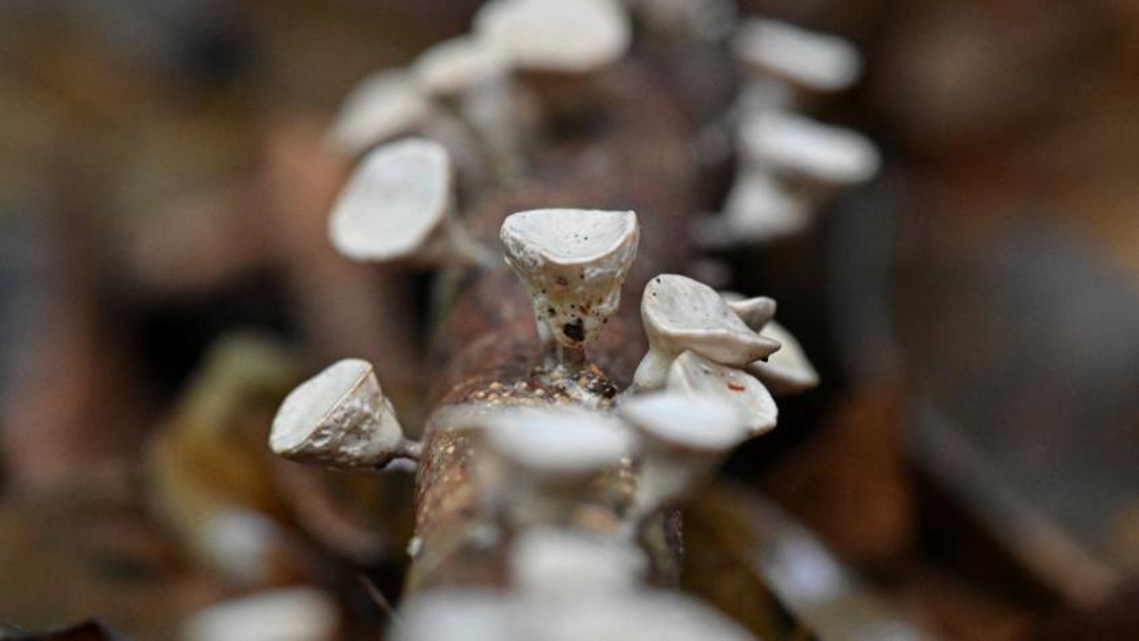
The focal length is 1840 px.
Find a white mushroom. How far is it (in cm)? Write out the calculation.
Pixel: (402, 208)
Edges: (340, 193), (487, 251)
Span in pixels = √((487 - 340)² + (251 - 193)²) = 158 px
Real span ≈ 1.2 cm
Depth = focal length × real span / span in pixels = 1840 × 1.2 / 158 = 14.0 cm
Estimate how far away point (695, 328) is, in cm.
11.2
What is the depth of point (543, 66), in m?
0.157
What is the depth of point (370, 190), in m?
0.137
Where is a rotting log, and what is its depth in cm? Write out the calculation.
Pixel: (505, 309)
Edges: (416, 589), (655, 74)
Span in pixels = √((655 - 416)² + (589 - 74)²) = 568 px
Real span ≈ 4.3 cm
Depth = focal length × real span / span in pixels = 1840 × 4.3 / 568 = 13.9 cm
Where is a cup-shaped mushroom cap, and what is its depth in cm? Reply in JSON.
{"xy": [558, 440], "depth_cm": 9.6}
